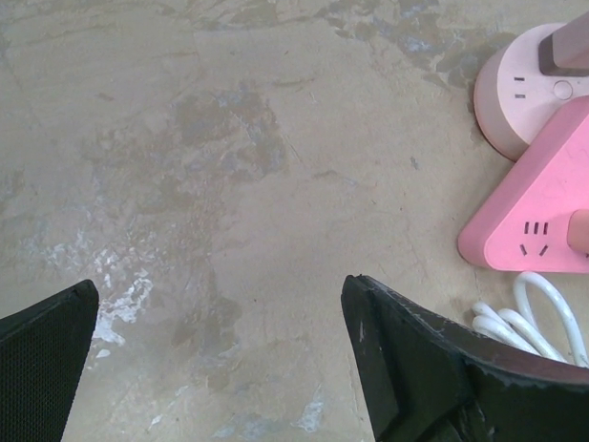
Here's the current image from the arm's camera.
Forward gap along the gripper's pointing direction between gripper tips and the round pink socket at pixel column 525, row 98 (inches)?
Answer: about 6.8 in
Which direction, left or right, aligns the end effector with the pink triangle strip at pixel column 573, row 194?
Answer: right
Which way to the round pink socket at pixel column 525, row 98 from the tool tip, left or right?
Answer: right
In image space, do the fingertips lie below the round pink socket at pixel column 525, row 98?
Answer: yes
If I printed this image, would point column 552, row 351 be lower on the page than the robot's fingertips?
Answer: yes
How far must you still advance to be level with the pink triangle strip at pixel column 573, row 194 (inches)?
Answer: about 3.9 in
